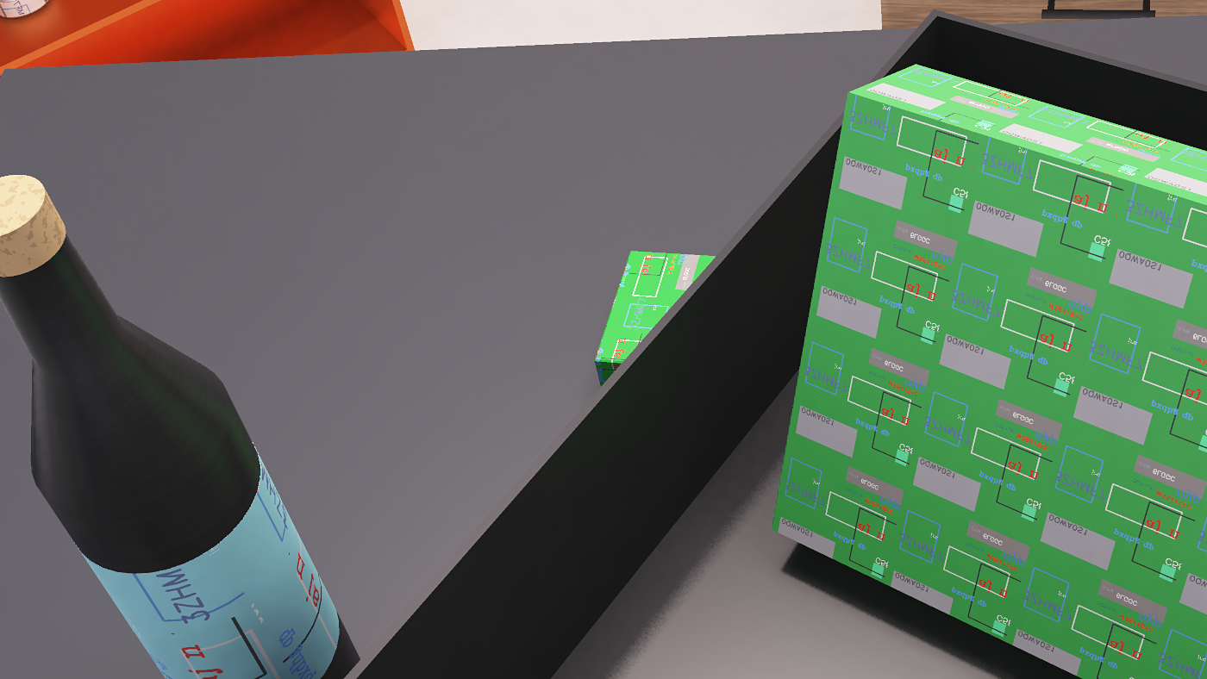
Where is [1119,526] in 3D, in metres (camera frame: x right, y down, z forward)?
(0.195, 0.071, 0.629)

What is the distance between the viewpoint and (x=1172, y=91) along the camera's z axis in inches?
29.66

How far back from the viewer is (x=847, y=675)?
705 millimetres

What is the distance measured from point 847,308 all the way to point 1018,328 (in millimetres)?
74

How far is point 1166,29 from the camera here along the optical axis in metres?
0.961

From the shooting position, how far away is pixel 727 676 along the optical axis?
71.4 centimetres

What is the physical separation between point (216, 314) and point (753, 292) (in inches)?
13.09

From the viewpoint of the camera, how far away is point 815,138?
3.105 ft

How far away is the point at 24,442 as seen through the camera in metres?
0.884

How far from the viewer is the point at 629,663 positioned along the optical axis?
0.726 m

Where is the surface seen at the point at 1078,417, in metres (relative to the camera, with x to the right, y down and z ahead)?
(0.179, 0.029, 0.625)

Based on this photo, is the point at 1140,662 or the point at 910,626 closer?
the point at 1140,662

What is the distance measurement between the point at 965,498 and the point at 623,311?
9.11 inches

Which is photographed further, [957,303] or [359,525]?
[359,525]

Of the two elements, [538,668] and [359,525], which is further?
[359,525]

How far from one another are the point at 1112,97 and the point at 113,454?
0.479 metres

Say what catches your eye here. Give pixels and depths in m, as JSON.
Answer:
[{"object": "bottle", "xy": [158, 475], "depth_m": 0.588}]

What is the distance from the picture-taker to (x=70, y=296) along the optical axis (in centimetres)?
55.0
